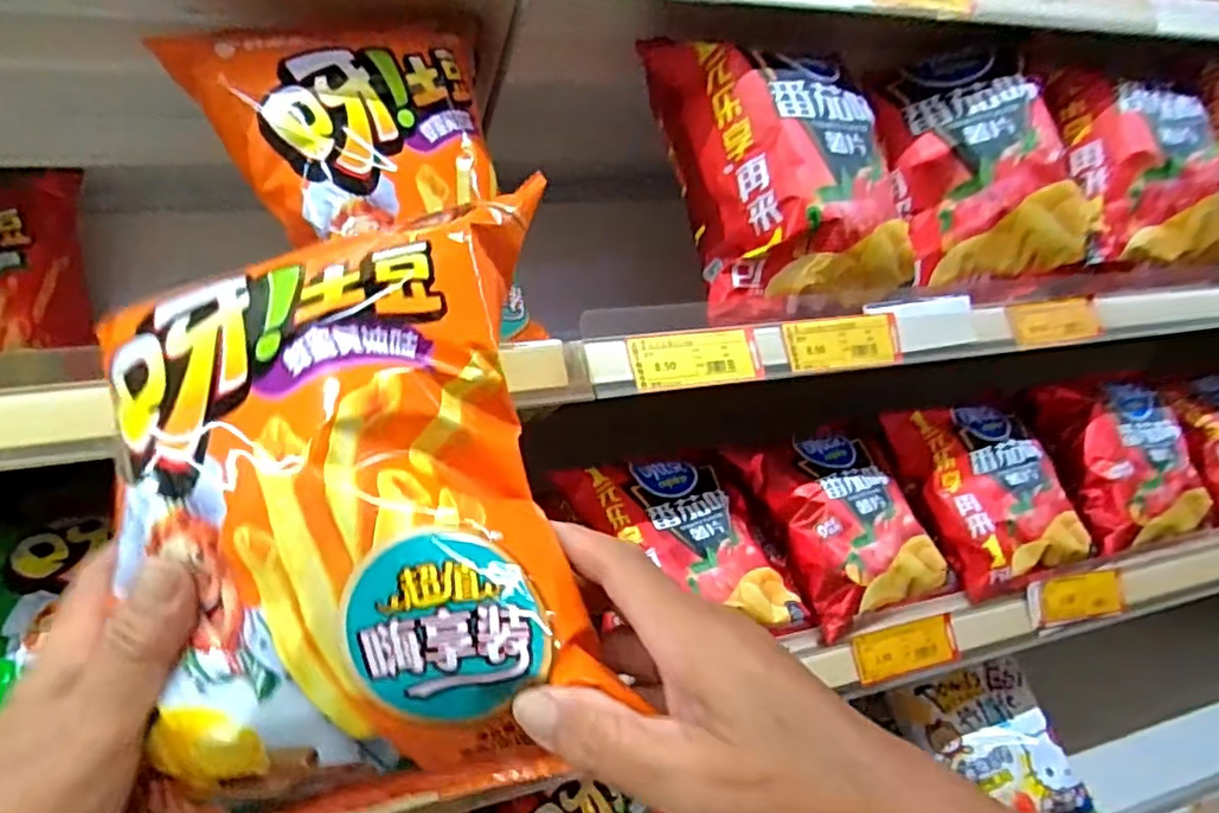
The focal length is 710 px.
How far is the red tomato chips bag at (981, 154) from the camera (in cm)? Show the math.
Opposite edges: (959, 49), (1015, 279)
Actual span ≈ 20.4 cm
Span in the image = √((1015 − 959)² + (279 − 49)²) = 237 px
Depth = focal length × actual span ÷ span in the image = 710 × 20.4 ÷ 237 = 61.1 cm
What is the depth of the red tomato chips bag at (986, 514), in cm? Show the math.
Opposite edges: (923, 409), (1015, 589)
Actual span ≈ 18.7 cm
Span in the image = √((1015 − 923)² + (589 − 409)²) = 202 px
Depth = focal length × actual span ÷ span in the image = 710 × 18.7 ÷ 202 = 65.7 cm
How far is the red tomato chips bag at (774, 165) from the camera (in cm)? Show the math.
Opposite edges: (725, 41), (802, 317)
Actual span ≈ 21.6 cm
Span in the image = √((802 − 725)² + (317 − 41)²) = 287 px
Depth = focal length × actual span ÷ span in the image = 710 × 21.6 ÷ 287 = 53.4 cm
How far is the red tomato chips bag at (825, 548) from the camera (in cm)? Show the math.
Opposite edges: (727, 450), (832, 642)
Actual span ≈ 19.0 cm
Span in the image = √((832 − 727)² + (642 − 450)²) = 219 px
Depth = focal length × actual span ÷ span in the image = 710 × 19.0 ÷ 219 = 61.6 cm
